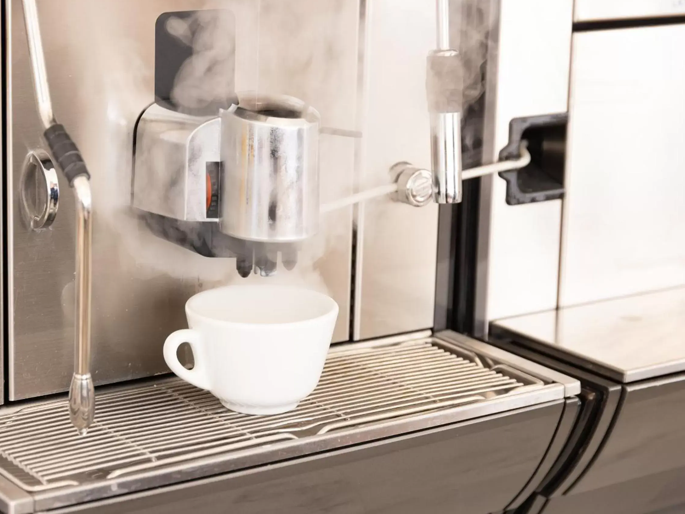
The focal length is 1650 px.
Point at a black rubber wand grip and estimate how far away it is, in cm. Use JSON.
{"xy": [65, 152], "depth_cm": 95.4}
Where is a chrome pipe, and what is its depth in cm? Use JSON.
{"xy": [81, 315], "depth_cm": 96.0}
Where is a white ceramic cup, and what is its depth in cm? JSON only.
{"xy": [256, 345], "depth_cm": 103.2}
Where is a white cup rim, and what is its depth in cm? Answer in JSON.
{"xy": [261, 286], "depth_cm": 112.3}
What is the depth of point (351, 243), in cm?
119.8
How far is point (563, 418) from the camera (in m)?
1.135
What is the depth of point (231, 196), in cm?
106.5
